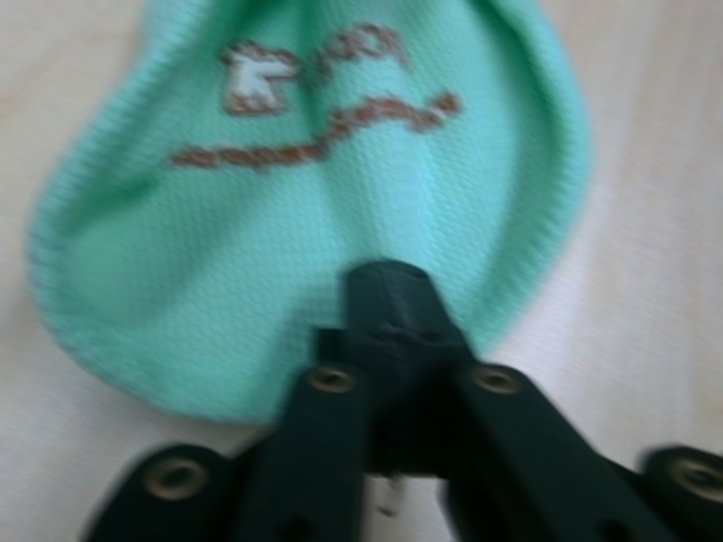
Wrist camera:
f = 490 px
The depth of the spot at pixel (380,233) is 9.9 centimetres.
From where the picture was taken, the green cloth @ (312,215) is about 10.1 centimetres away.
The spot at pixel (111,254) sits 9.2 centimetres from the camera.
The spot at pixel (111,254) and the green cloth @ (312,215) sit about 4.0 centimetres from each other.
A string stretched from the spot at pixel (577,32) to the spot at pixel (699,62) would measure 4.1 centimetres.
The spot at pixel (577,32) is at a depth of 15.8 centimetres.
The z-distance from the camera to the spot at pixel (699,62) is 16.2 centimetres.
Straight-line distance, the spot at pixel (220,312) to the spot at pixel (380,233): 3.5 centimetres.
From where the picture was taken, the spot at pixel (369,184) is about 9.9 centimetres away.
